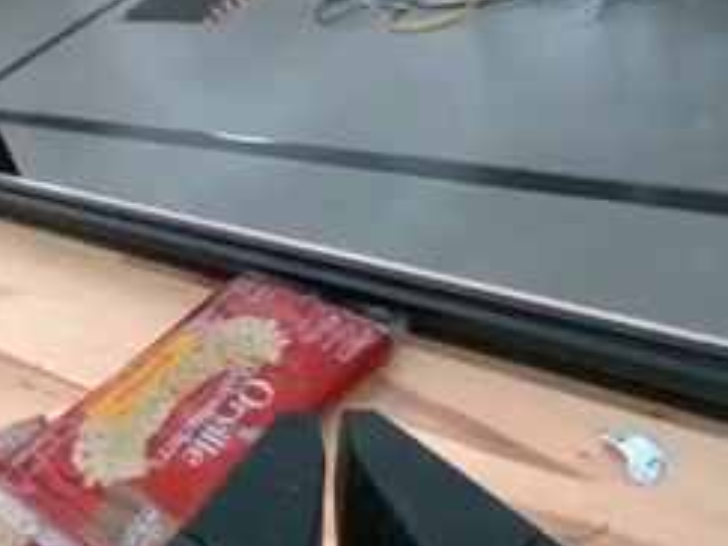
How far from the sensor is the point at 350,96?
2747mm

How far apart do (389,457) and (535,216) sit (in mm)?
1997

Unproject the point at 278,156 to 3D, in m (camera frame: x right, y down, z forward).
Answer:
(-0.227, -0.301, 2.525)

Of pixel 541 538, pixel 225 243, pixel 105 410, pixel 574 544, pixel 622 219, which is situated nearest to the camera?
pixel 541 538

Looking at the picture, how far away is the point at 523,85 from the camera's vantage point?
2.583m

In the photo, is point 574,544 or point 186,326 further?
point 186,326

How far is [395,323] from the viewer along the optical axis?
1.480ft

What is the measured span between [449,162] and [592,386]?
1.948m

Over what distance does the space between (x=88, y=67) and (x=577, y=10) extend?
1.697 metres

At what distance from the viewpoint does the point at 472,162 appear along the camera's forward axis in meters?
2.305

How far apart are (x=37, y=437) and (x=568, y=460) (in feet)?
0.736

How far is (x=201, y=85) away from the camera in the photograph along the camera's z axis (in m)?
3.046

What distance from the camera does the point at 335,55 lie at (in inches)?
118.71

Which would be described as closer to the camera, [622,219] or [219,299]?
[219,299]

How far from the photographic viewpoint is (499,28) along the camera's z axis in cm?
290.8

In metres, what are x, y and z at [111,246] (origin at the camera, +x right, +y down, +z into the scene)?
(-0.154, -0.016, 0.576)

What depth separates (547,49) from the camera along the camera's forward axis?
2721mm

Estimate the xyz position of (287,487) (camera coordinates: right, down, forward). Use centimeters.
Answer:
(-0.7, 1.9, 8.3)

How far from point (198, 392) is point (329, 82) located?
2.513 meters

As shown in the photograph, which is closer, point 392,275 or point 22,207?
point 392,275

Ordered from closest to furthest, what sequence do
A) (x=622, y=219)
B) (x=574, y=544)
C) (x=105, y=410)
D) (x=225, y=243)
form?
(x=574, y=544), (x=105, y=410), (x=225, y=243), (x=622, y=219)

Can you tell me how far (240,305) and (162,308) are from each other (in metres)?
0.062

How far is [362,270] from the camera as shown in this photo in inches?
19.03
